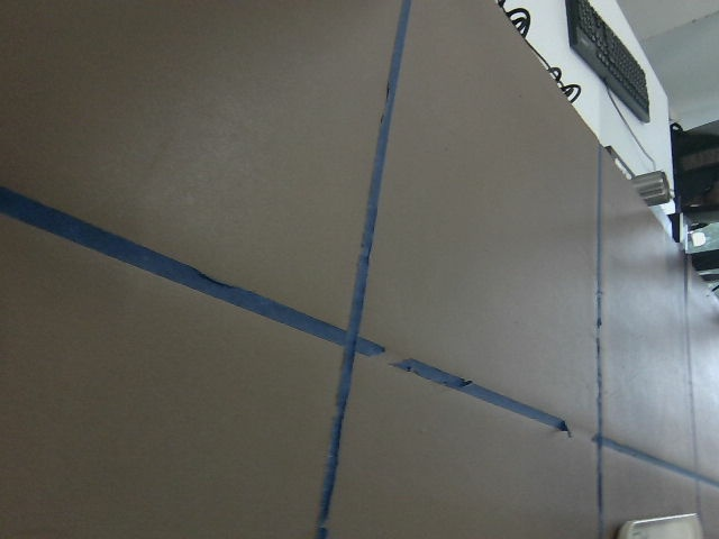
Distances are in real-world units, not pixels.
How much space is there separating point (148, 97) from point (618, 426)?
2.035 feet

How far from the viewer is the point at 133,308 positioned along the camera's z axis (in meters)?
0.23

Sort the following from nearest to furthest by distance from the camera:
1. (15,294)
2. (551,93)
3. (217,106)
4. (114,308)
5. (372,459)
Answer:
(15,294)
(114,308)
(217,106)
(372,459)
(551,93)

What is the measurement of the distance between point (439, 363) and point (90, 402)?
0.24 metres

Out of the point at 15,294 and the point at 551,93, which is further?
the point at 551,93

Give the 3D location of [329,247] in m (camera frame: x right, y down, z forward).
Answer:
(-0.019, -0.016, 0.325)

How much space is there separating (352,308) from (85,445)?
0.17 meters

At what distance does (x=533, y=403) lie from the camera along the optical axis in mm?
485

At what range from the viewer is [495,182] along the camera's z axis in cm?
49.2

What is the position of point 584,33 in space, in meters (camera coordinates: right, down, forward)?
(0.429, -0.458, 0.996)

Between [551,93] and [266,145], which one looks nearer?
[266,145]

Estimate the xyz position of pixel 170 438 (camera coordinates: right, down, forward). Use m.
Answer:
(-0.086, 0.075, 0.237)

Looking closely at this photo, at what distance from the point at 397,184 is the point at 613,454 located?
446 mm

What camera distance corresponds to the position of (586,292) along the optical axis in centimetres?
61.4

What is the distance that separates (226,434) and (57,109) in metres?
0.17

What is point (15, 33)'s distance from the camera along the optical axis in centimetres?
21.3

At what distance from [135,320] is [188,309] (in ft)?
0.09

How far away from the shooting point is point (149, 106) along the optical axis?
0.25m

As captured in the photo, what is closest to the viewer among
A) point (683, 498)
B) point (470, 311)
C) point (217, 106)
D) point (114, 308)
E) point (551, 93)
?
point (114, 308)

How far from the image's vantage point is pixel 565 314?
56.4 cm

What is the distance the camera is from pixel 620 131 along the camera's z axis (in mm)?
1124

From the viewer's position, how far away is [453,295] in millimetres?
415
